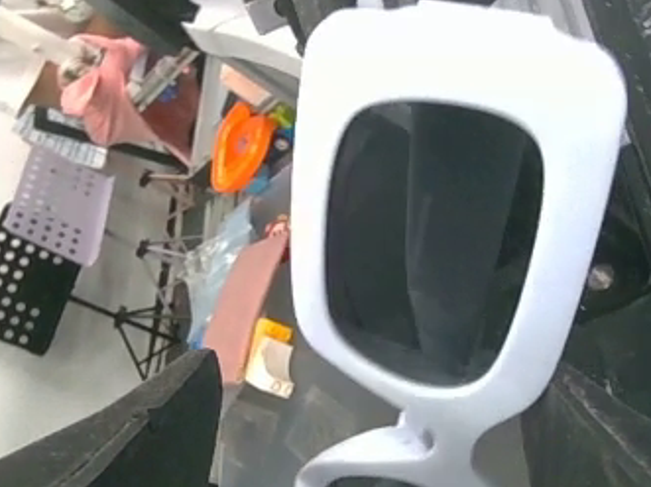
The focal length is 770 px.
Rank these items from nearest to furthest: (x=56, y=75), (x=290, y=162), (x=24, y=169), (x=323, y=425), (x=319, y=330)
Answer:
(x=319, y=330), (x=323, y=425), (x=290, y=162), (x=56, y=75), (x=24, y=169)

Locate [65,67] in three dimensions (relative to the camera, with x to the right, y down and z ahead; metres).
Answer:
(-0.446, -0.303, 1.367)

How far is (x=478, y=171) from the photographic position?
0.358ft

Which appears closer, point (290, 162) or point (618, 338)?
point (618, 338)

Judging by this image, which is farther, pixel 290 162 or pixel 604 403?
pixel 290 162

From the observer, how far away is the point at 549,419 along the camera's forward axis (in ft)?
0.371

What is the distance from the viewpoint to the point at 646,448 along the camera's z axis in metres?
0.090

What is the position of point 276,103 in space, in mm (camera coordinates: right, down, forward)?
(-62, -181, 1008)

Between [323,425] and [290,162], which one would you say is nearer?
[323,425]

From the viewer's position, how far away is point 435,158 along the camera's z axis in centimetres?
11.2

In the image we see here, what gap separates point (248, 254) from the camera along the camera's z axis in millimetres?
875

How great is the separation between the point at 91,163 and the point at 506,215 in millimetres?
2648

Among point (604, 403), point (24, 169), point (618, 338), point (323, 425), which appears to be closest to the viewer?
point (604, 403)

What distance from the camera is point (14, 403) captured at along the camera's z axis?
7.521ft

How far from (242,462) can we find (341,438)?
146mm

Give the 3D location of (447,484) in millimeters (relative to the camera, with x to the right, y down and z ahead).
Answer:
(22, 43, 136)

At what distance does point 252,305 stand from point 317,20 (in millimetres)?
690

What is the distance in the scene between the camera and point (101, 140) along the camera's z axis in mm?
1450

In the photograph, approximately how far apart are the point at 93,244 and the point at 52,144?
365mm

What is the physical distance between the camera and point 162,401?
0.112 m

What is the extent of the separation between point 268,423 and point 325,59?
0.690 meters

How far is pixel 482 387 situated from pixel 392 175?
0.116ft

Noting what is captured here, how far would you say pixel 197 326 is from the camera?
2.890 feet
